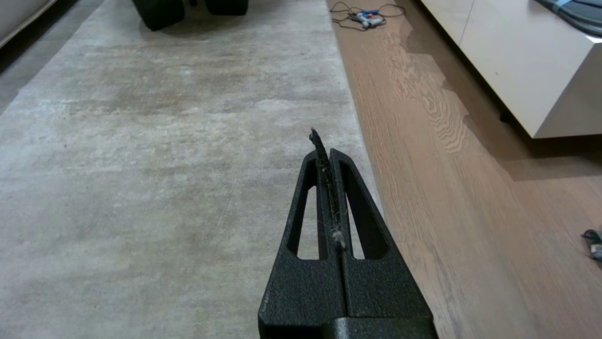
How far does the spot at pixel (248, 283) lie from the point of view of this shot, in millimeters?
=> The depth is 793 mm.
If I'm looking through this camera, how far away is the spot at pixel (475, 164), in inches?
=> It's 41.2 in away.
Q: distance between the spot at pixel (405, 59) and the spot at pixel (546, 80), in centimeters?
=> Straight line: 69.9 cm.
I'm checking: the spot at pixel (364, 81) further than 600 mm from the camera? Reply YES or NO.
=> YES
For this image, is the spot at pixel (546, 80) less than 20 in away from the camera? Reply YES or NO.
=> NO
